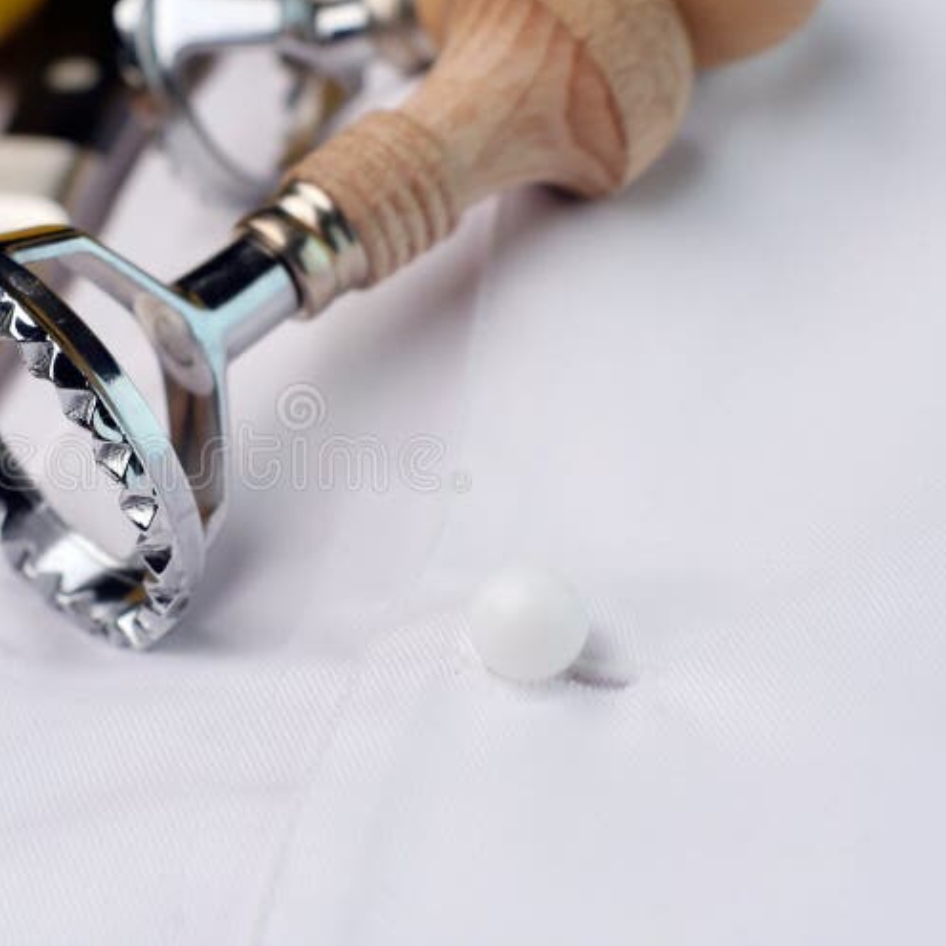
For a two-finger grasp, how wide is the white button seen at (x=528, y=623)? Reply in plain English. It measures about 1.2 centimetres.
What's the distance to the scalloped metal edge seen at (x=73, y=406) from the camera position? Reply in plain English. Estimated at 24.4 centimetres.
If I'm looking through this camera, how far away is the white button seen at (x=528, y=623)? Reply in plain English. I'd say 25.0 centimetres.
From this vantage point, how far off is the chef's utensil seen at (x=327, y=236)? Reply in plain English. 27.3 centimetres.
